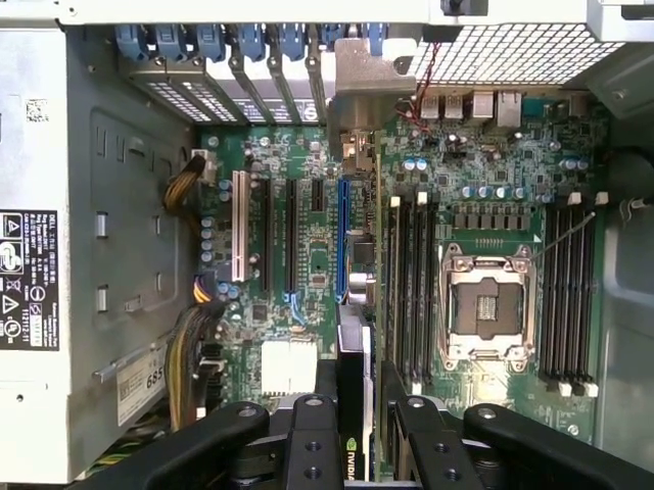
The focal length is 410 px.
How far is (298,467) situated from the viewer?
8.1cm

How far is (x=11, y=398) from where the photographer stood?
0.187m

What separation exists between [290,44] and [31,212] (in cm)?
14.3

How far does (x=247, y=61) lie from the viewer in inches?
8.28

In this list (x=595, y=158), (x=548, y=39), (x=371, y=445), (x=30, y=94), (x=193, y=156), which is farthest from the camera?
(x=595, y=158)

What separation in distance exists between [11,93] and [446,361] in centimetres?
31.9

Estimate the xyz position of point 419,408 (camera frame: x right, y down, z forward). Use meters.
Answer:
(0.026, 0.045, 0.113)

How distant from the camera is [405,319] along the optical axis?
0.320 metres

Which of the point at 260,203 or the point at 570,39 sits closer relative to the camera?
the point at 570,39

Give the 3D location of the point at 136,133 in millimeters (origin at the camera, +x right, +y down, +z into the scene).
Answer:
(-113, -68, 236)

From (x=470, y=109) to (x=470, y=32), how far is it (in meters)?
0.111

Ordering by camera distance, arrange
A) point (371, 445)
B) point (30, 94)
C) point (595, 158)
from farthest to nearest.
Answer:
1. point (595, 158)
2. point (30, 94)
3. point (371, 445)

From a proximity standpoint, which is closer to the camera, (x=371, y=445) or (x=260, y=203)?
(x=371, y=445)

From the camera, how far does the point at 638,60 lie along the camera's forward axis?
0.713 ft

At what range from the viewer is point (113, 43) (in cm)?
20.6

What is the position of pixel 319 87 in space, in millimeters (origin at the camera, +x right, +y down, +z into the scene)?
(-5, -96, 238)

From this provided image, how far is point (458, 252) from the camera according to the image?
0.318 metres

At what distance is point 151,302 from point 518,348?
276 mm

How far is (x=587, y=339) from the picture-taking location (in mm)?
316

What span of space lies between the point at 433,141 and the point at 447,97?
0.106ft

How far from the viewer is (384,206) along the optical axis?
12.11 inches

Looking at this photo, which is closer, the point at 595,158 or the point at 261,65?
the point at 261,65

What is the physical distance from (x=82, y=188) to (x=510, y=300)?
29.9 centimetres
